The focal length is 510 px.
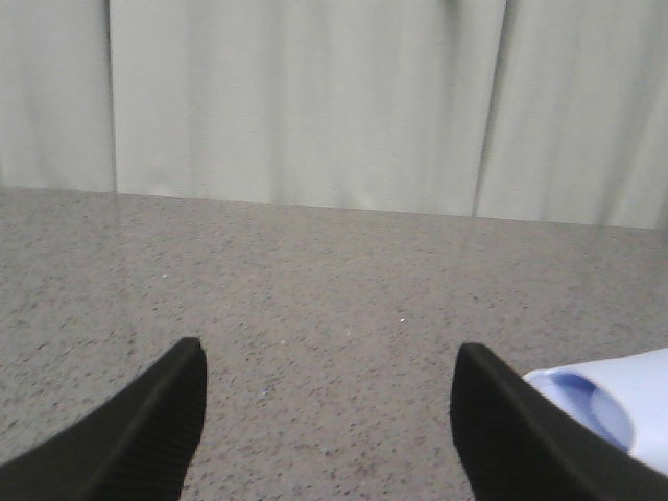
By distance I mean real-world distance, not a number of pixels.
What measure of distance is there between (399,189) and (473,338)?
0.278m

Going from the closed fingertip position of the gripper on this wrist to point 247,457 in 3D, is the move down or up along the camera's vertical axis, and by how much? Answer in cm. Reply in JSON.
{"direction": "down", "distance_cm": 8.7}

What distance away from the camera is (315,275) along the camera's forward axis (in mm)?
469

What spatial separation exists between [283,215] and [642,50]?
47.5 cm

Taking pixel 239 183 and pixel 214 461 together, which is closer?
pixel 214 461

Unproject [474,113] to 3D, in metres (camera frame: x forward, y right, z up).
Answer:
(0.614, 0.166, 0.139)

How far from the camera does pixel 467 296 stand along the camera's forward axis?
464 mm

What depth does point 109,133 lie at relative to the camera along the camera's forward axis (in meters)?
0.571

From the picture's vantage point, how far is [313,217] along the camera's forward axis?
599 millimetres

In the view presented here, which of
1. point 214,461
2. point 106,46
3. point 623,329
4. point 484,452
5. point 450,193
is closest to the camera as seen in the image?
point 484,452

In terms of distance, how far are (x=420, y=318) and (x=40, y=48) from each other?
46.1 cm

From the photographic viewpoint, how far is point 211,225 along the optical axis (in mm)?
545

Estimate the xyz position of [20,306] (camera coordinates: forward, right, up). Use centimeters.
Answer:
(37.6, -22.8, -5.5)

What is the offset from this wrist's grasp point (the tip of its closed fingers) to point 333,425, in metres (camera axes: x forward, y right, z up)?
(0.186, 0.000, -0.081)

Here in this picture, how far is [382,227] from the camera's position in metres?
0.595

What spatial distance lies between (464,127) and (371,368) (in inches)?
14.59

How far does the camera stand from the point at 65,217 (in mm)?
524

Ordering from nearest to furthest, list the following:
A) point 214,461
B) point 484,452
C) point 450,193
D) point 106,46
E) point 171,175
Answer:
1. point 484,452
2. point 214,461
3. point 106,46
4. point 171,175
5. point 450,193

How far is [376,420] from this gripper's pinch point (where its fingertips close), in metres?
0.211

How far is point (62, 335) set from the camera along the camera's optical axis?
351 mm

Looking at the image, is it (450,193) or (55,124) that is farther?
(450,193)

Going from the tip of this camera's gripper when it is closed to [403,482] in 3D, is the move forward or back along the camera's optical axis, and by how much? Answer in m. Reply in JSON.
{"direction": "forward", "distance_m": 0.154}

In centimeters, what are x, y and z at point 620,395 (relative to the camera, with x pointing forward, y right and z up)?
(28.1, 15.4, -8.9)

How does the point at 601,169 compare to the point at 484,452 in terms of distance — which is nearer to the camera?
the point at 484,452

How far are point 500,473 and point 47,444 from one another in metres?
0.072

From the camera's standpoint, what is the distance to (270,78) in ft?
1.893

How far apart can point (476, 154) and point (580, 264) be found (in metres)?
0.176
